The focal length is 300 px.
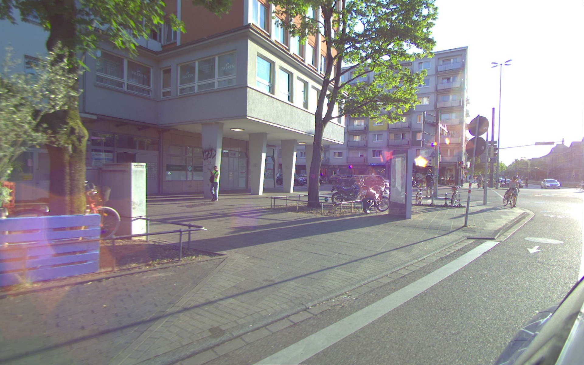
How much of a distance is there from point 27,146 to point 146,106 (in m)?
15.1

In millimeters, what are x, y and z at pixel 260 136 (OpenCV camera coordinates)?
(-1794, -2684, 19793)

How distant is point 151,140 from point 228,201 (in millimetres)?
8188

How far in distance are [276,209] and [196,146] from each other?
1128cm

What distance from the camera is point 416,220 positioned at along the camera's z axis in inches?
378

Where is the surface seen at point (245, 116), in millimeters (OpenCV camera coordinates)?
(-2064, -2974, 14780)

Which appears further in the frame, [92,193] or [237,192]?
[237,192]

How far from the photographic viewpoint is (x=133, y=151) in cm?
1693

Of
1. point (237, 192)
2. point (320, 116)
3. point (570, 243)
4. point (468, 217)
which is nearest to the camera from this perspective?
point (570, 243)

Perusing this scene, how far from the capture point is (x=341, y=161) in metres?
57.3

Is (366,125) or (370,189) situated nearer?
(370,189)

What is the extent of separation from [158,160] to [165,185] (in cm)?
157

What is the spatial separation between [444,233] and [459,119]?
1800 inches

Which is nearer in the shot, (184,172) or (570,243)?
(570,243)

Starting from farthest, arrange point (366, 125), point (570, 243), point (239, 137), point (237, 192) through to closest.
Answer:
point (366, 125) → point (239, 137) → point (237, 192) → point (570, 243)

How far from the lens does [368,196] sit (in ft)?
37.1

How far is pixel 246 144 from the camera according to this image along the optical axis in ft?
82.5

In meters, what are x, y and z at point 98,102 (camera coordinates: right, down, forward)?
(-9.58, -3.71, 15.23)

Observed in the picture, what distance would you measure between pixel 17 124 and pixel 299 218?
7.34 meters

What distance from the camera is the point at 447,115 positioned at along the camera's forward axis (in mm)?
48723

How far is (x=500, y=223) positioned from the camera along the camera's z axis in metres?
9.00

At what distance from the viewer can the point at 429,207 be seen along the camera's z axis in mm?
13498

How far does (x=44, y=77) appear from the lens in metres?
3.41
